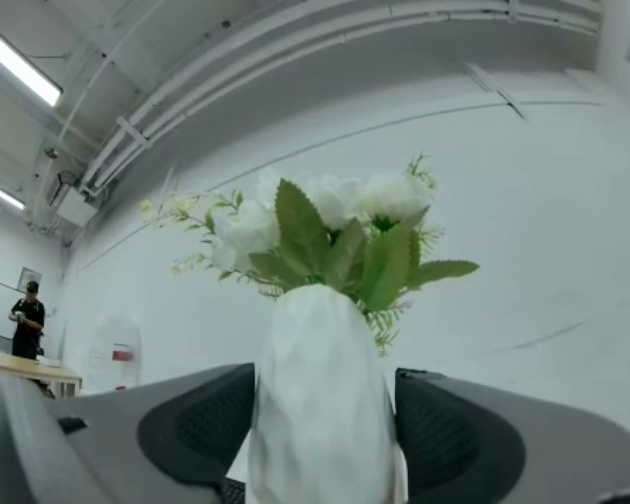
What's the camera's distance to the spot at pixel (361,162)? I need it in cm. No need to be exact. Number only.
100

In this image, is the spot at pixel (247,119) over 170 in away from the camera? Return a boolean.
False

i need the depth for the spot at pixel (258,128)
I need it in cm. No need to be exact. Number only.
158

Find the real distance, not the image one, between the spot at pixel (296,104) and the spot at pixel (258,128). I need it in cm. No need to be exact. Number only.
36

